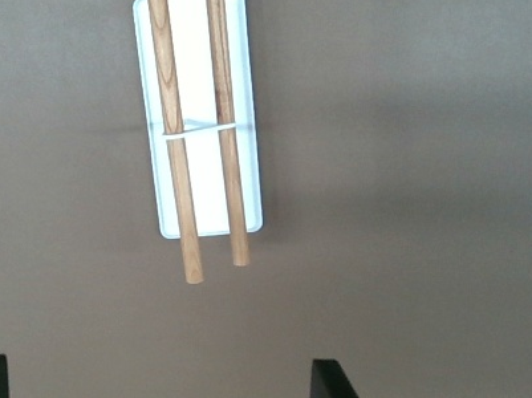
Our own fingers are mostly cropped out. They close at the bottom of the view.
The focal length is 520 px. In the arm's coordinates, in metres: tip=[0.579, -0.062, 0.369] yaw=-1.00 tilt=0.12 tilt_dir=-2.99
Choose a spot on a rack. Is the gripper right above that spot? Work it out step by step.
Rack: pixel (199, 116)
Where the gripper would land: (194, 211)
Offset right in the image ≈ 0.000 m
Offset up in the image ≈ 0.069 m
Image right, in the arm's axes = (cos(yaw), sin(yaw)) = (cos(-1.00), sin(-1.00)) = (0.540, -0.841)
Image up, in the arm's axes = (-sin(yaw), cos(yaw)) = (0.841, 0.540)
Move = offset right * image right + offset up * image up = 0.000 * (0.540, -0.841) + 0.069 * (0.841, 0.540) = (0.058, 0.037) m
Target = tip + move = (0.579, -0.062) + (0.058, 0.037) = (0.637, -0.025) m
Length of the move = sqrt(0.058^2 + 0.037^2) = 0.069 m
Lined up (within 0.02 m)? 0.069 >= 0.02, so no
